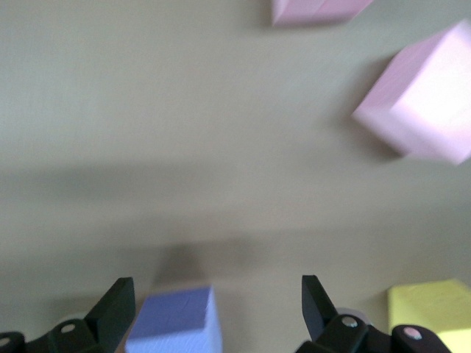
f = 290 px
> Which object has less sideways clearance from the picture's left border, the pink cube @ <288, 11> or the block @ <177, 321>?
the block
> If a vertical crop line were drawn between the block @ <177, 321> and the pink cube @ <288, 11>, which side, left or right, should you keep to retain the block @ <177, 321>?
left
